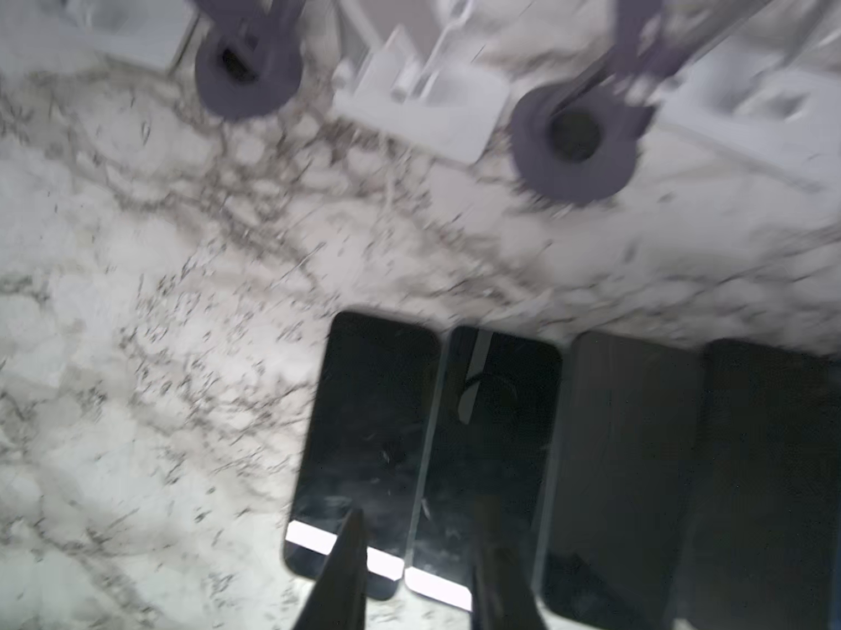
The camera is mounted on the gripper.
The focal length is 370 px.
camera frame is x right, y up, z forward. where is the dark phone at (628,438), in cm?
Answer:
(12.8, -6.3, 20.7)
